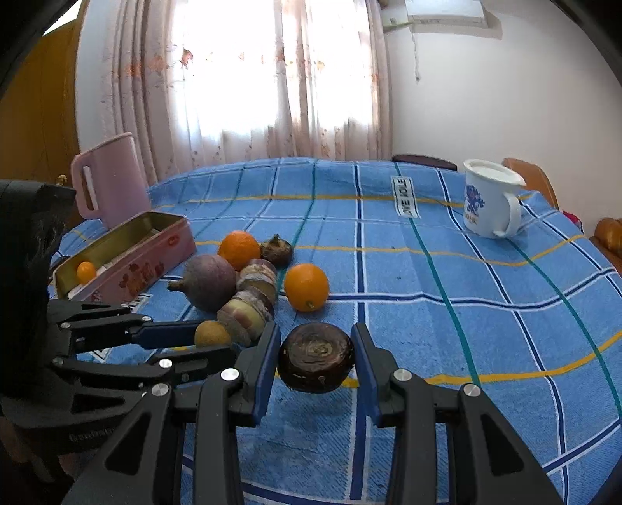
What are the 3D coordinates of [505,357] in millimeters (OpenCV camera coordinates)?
(142, 67, 125)

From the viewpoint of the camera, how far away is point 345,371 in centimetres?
10.2

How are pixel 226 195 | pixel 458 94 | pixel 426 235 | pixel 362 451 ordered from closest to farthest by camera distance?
pixel 362 451
pixel 426 235
pixel 226 195
pixel 458 94

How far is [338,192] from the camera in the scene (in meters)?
0.39

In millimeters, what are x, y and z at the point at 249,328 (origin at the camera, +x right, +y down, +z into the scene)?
(-42, 41, 152)

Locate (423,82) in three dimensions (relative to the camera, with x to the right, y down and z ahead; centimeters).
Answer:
(109.6, -183.8, 164.4)

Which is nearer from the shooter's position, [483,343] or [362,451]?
[362,451]

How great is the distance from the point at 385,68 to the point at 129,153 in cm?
238.5

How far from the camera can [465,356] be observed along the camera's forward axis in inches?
5.17

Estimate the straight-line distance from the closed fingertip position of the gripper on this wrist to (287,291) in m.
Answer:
0.06

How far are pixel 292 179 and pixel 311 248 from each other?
0.676 ft

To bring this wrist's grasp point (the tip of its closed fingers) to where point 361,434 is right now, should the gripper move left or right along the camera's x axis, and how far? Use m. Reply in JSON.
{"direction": "right", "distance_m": 0.025}

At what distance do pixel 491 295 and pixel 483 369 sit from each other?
0.09 metres

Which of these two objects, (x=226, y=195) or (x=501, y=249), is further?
(x=226, y=195)

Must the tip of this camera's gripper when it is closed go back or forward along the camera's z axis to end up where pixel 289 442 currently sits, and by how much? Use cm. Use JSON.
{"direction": "back", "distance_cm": 2.8}

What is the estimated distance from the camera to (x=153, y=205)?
1.627 ft

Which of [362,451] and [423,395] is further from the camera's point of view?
[362,451]

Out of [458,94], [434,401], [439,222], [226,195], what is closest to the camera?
[434,401]

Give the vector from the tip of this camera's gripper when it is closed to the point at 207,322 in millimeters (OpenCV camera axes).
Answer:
(-73, 1, 19)

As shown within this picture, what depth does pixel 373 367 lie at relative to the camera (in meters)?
0.08

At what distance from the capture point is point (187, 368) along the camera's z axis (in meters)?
0.10

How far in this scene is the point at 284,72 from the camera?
3.503 ft

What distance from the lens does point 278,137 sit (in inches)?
52.17

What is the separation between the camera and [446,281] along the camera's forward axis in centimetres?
20.2

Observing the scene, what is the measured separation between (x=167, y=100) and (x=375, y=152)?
6.058ft

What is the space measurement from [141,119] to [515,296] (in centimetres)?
132.3

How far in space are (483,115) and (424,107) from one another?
621 mm
